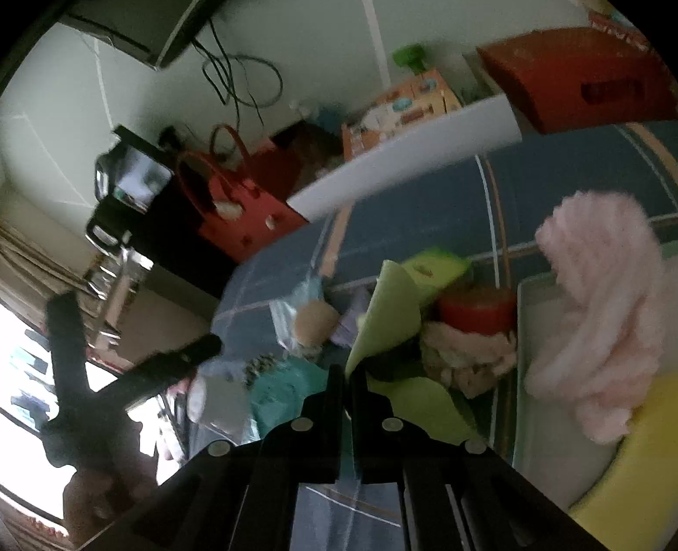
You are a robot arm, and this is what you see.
Between the spot at (160, 176) and the pale tray at (544, 451), the distance is 997 mm.
In camera coordinates, the spot at (470, 125) has a depth of 273 mm.
Along the optical axis, the spot at (228, 348) is offset behind the pale green soft cloth at (388, 312) by 289 mm.
The depth of the pale tray at (544, 451) is 93 mm.
When the spot at (312, 525) and the spot at (265, 188) are compared by camera distance, the farther is the spot at (265, 188).
Of the spot at (280, 195) and the spot at (160, 176), the one with the larger depth is the spot at (160, 176).
The spot at (524, 337) lies at roughly 121 mm from the camera.
